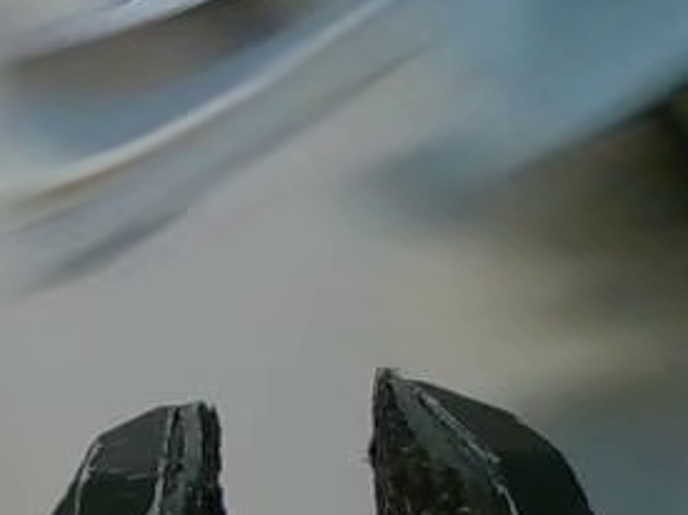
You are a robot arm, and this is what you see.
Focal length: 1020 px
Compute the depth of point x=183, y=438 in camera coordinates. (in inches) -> about 3.4 in
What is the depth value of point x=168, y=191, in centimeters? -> about 28.5 cm
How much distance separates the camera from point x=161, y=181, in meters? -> about 0.291 m
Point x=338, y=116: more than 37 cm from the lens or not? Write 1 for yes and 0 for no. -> 0
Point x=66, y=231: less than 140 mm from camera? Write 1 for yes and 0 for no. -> 0
